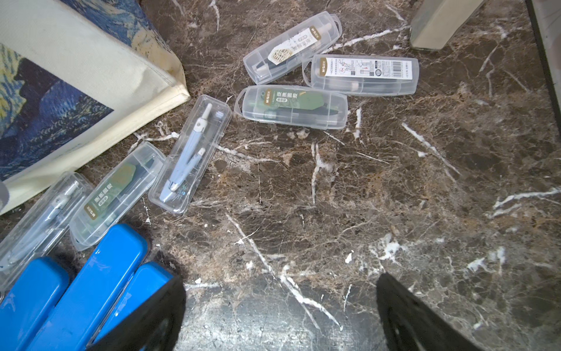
What's the camera's distance to the case at x=275, y=59? Answer in millimeters. Roughly is fine. Just the number.
Answer:
249
Shift needed to aim at the case at x=275, y=59, excluding any forward motion? Answer in millimeters. Roughly is fine. Just the number. Use signs: + is right and up.
Answer:
(-7, +98)
